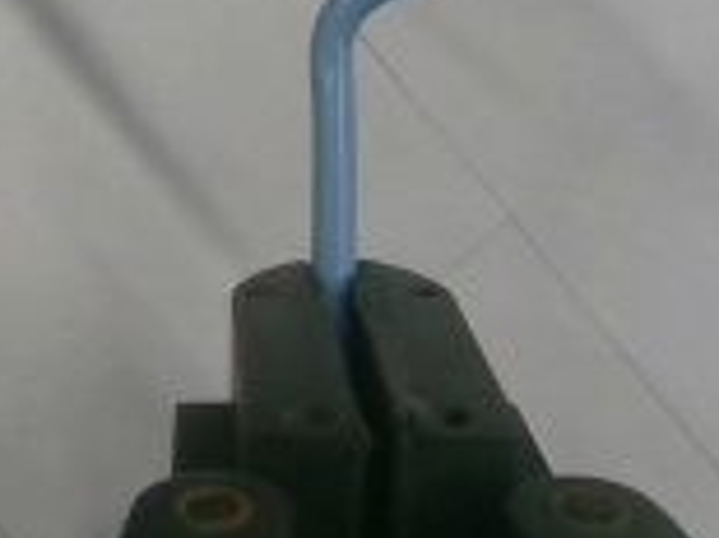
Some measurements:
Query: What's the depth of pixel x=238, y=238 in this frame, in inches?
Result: Roughly 6.2 inches.
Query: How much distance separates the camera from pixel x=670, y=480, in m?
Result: Roughly 0.162 metres from the viewpoint.
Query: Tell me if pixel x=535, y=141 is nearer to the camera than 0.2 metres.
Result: yep
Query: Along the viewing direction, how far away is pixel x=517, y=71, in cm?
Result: I'd say 17.1 centimetres.
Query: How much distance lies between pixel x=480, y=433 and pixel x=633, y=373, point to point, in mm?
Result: 97 millimetres
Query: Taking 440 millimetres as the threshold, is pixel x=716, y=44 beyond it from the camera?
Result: nope
